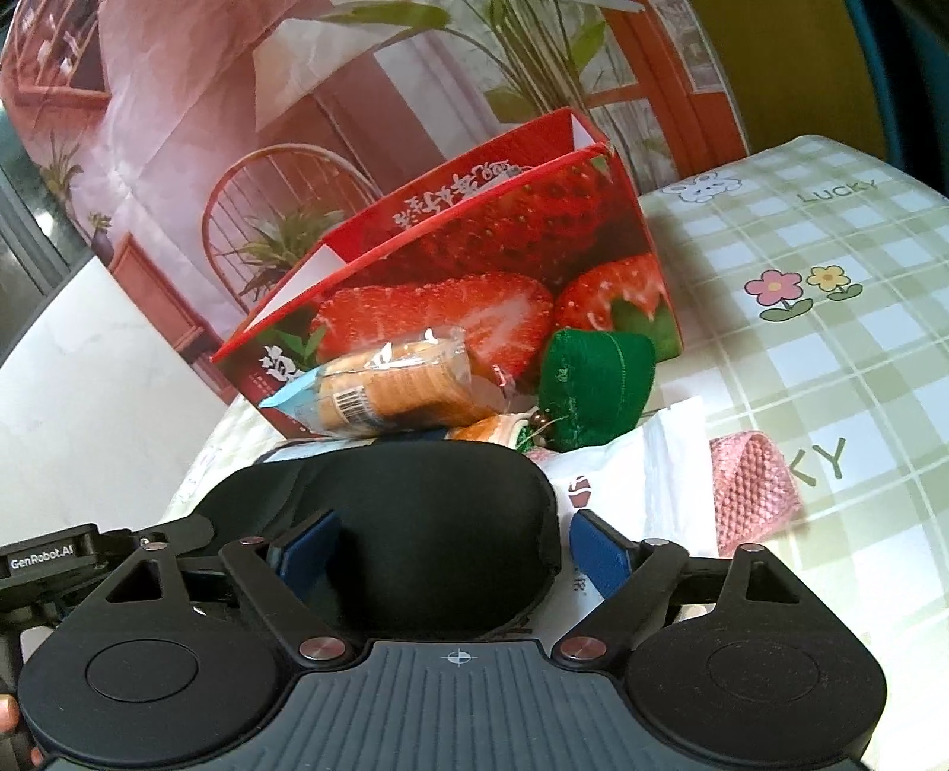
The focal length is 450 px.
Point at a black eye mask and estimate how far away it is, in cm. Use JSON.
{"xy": [446, 534], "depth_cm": 13.6}
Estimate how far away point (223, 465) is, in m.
0.498
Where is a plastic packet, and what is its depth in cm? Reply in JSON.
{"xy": [423, 381], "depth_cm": 19.2}
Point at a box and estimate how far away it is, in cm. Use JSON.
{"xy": [522, 239], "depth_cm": 20.2}
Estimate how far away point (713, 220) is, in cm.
30.9
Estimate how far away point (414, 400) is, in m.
0.199
